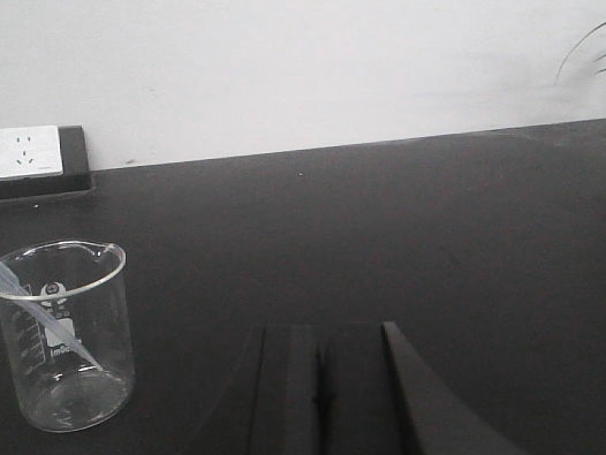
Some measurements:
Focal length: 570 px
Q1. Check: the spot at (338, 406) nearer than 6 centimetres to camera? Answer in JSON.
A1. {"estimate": false}

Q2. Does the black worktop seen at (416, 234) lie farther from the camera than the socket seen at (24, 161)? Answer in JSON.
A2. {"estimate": false}

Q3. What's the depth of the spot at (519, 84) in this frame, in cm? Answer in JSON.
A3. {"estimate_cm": 102.2}

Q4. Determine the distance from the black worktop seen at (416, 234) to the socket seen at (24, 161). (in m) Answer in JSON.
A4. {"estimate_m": 0.495}

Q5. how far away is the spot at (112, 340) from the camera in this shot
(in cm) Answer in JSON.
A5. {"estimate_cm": 35.2}

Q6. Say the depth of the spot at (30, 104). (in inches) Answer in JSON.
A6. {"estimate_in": 30.7}

